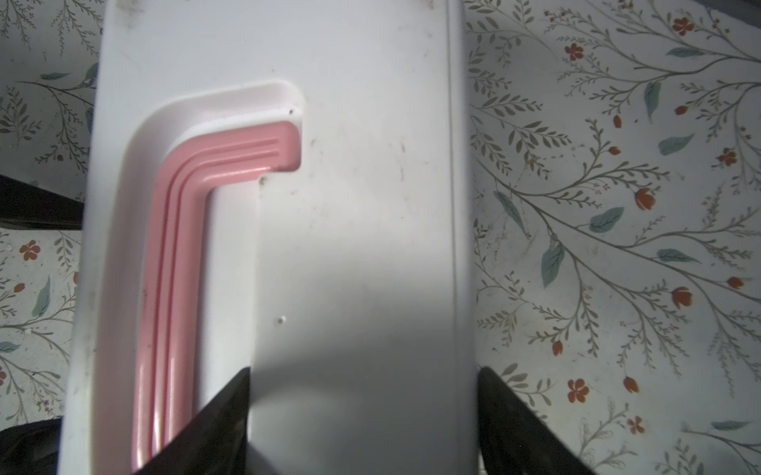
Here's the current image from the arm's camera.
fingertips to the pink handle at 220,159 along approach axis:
1.5 inches.
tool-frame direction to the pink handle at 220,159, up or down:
Up.
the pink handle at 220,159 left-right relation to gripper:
Left.
